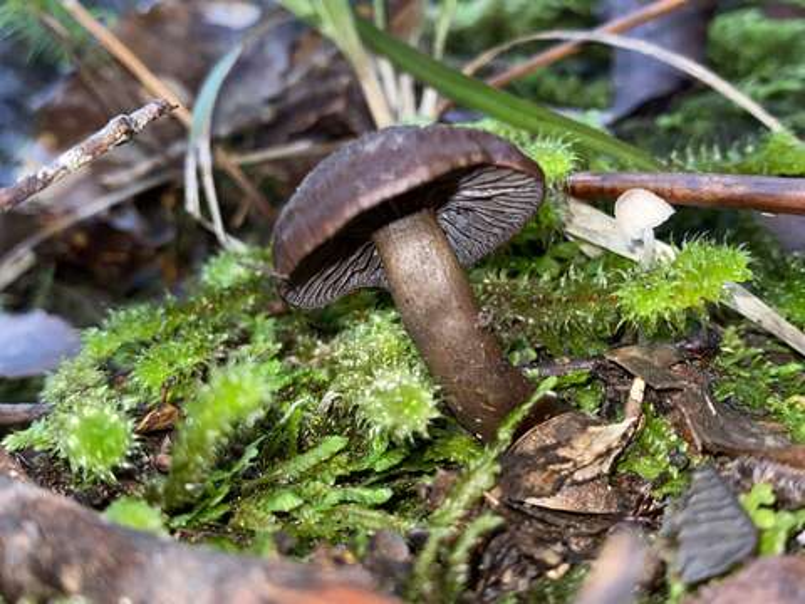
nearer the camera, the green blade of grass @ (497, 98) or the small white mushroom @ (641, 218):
The small white mushroom
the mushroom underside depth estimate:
19 centimeters
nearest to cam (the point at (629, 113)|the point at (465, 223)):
The point at (465, 223)
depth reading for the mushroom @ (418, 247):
18 centimeters
